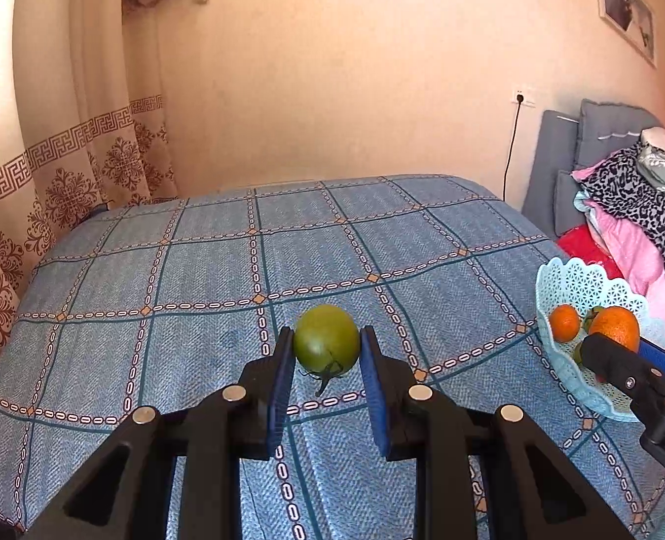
Input: Depth of the green tomato at pixel (326, 337) from the viewer? (Unit: centimeters) Answer in a sentence.
Output: In this image, the depth of the green tomato at pixel (326, 337) is roughly 11.0 cm.
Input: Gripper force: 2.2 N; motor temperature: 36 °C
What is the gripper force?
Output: The gripper force is 2.2 N.
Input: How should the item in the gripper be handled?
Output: Hold it gently with just enough force to keep it from slipping, so it isn't bruised.
Input: How far is the green tomato at pixel (326, 337) located from the point at (572, 389)? (Unit: centimeters) Answer in a sentence.
Output: From the green tomato at pixel (326, 337) to the point at (572, 389) it is 23.8 cm.
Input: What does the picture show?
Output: A black two-fingered gripper holds a round green fruit with a stem over a bed with a blue patterned cover, with a light blue basket of fruit to the right.
